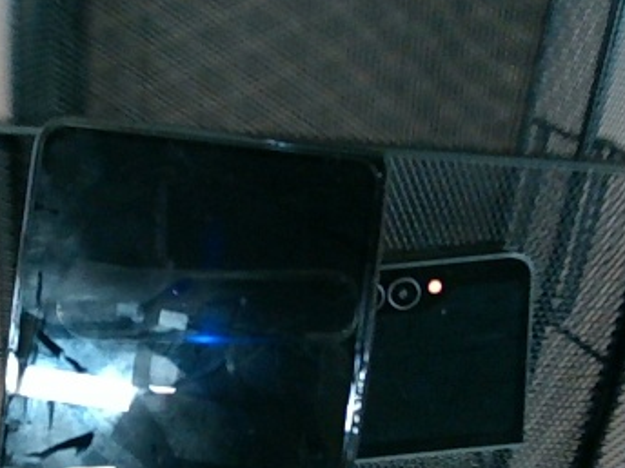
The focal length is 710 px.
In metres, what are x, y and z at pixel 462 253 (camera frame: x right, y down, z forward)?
(0.053, 0.007, 0.266)

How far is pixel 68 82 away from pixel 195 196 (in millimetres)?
209

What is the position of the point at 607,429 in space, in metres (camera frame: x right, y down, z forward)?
(0.120, 0.081, 0.304)

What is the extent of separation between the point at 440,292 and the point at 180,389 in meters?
0.143

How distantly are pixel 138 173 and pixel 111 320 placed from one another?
3.1cm

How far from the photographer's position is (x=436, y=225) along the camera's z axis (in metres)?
0.406

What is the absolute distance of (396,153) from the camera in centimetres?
25.2

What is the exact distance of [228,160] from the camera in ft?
0.473

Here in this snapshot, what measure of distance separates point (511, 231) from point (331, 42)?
0.473 feet

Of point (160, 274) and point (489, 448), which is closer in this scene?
point (160, 274)

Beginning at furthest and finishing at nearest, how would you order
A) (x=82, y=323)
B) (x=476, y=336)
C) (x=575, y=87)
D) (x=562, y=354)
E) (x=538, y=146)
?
(x=538, y=146), (x=575, y=87), (x=562, y=354), (x=476, y=336), (x=82, y=323)

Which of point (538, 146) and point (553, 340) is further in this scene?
point (538, 146)

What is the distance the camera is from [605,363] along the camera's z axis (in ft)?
1.001

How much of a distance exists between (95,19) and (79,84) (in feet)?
0.109

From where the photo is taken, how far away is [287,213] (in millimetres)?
145

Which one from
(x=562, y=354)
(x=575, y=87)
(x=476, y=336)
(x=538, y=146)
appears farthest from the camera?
(x=538, y=146)

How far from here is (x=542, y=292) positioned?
36.5 cm

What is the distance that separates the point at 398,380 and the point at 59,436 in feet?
0.523

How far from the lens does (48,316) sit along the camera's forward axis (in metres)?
0.139

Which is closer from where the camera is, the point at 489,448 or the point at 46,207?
the point at 46,207

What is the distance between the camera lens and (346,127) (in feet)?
1.266

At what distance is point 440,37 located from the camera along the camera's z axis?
1.245ft

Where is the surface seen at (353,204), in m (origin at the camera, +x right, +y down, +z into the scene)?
(0.008, -0.006, 0.146)
